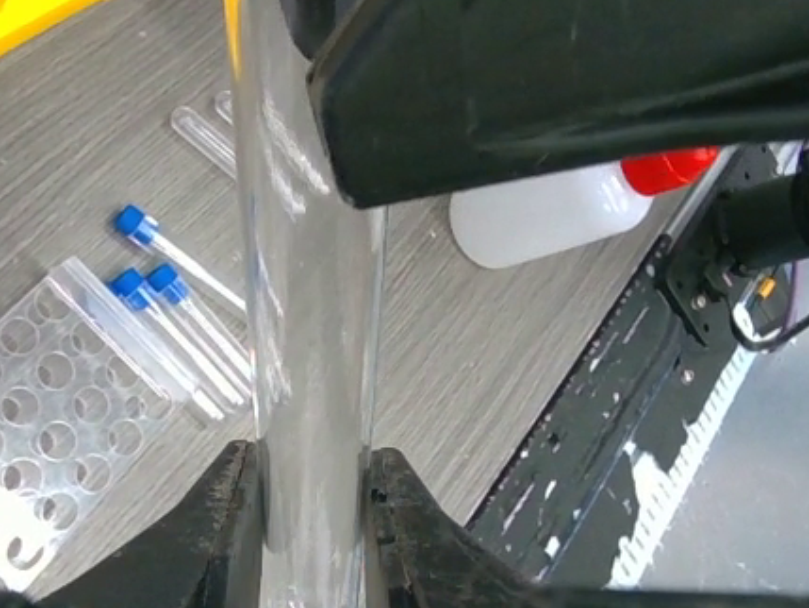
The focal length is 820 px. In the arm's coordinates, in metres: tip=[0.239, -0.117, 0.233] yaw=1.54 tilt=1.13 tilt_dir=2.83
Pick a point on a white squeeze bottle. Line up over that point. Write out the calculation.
White squeeze bottle: pixel (523, 219)
Spot straight below the gripper: (43, 489)
Offset right in the image ≈ 0.231 m
Offset up in the image ≈ 0.145 m
Image right, in the arm's axes = (cos(yaw), sin(yaw)) = (cos(1.54), sin(1.54)) = (0.031, 1.000)
Image up, in the arm's axes = (-sin(yaw), cos(yaw)) = (-1.000, 0.031)
Move = offset right · image right + offset up · image up = 0.231 · (0.031, 1.000) + 0.145 · (-1.000, 0.031) = (-0.138, 0.235) m
Goal = tip + move = (0.239, -0.117) + (-0.138, 0.235) = (0.101, 0.118) m
Distance to move = √((-0.138)² + 0.235²) = 0.273 m
Already lined up (within 0.02 m)? 0.273 ≥ 0.02, so no
